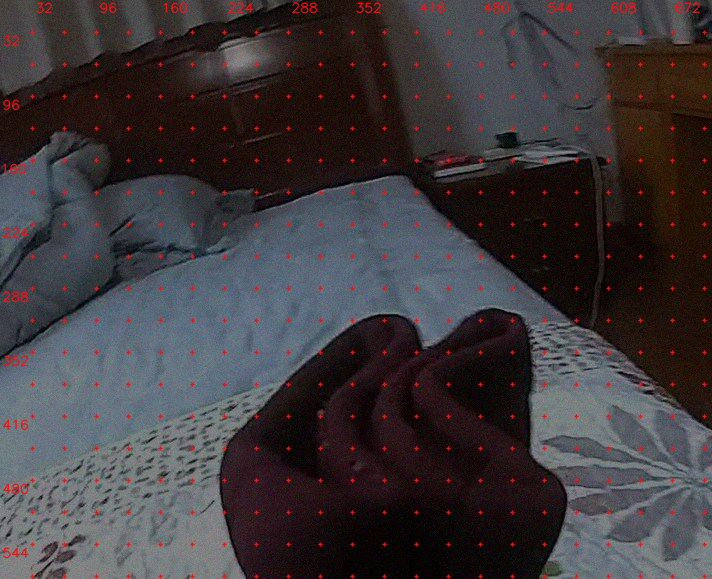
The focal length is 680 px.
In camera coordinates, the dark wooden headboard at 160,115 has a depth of 1.85 metres.
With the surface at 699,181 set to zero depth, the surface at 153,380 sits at -0.99 metres.
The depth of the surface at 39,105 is 1.79 metres.
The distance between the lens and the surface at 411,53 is 2.03 metres.
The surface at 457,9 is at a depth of 2.01 metres.
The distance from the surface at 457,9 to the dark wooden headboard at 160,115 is 0.95 metres.
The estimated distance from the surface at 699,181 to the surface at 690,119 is 0.19 metres.
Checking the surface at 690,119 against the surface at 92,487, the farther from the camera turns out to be the surface at 690,119.
